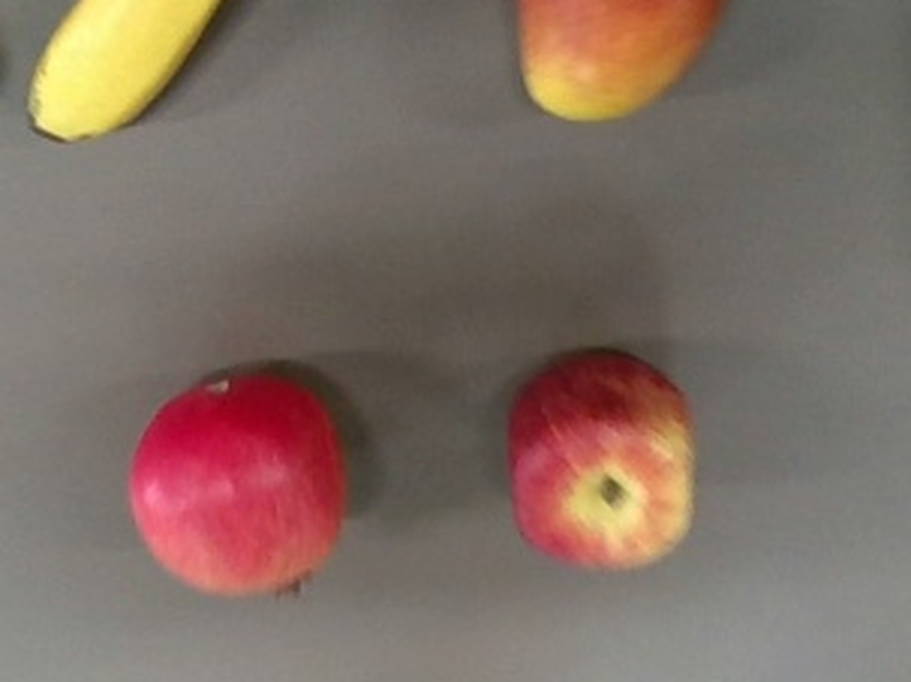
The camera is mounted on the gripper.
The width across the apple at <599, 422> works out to 61 millimeters.
